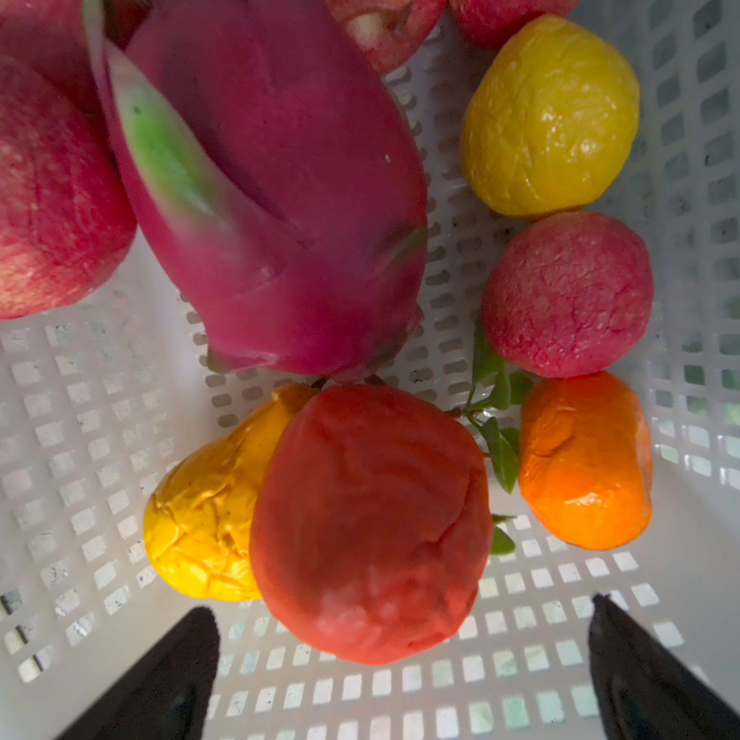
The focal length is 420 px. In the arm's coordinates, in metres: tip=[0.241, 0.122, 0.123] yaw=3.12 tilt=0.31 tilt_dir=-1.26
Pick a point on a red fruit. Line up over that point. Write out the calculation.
Red fruit: at (372, 525)
Going straight down, the gripper lands at: (391, 620)
Gap right in the picture ≈ -0.004 m
Gap up in the picture ≈ 0.019 m
Picture right, in the arm's axes = (cos(yaw), sin(yaw)) = (cos(3.12), sin(3.12)) = (-1.000, 0.022)
Picture up, in the arm's axes = (-sin(yaw), cos(yaw)) = (-0.022, -1.000)
Move = gap right · picture right + gap up · picture up = -0.004 · (-1.000, 0.022) + 0.019 · (-0.022, -1.000) = (0.004, -0.019) m
New position = tip + move = (0.241, 0.122) + (0.004, -0.019) = (0.245, 0.103) m
Distance to move = √(0.004² + (-0.019)²) = 0.019 m
Lined up already (within 0.02 m)? 0.019 < 0.02, so yes
